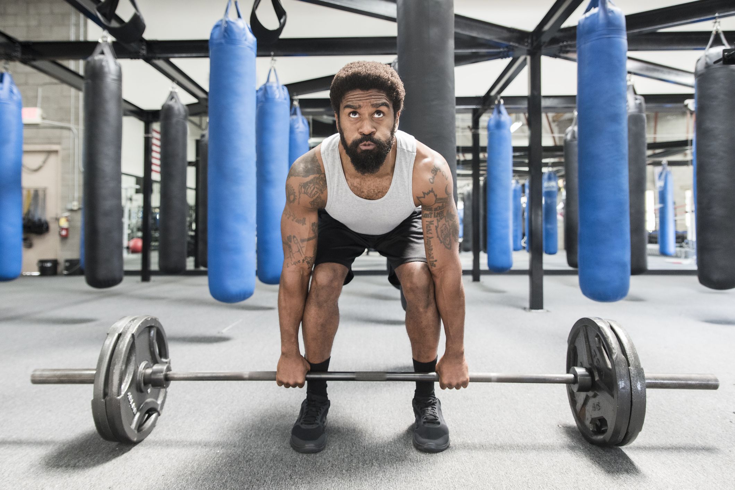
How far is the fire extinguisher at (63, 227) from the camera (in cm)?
630.1
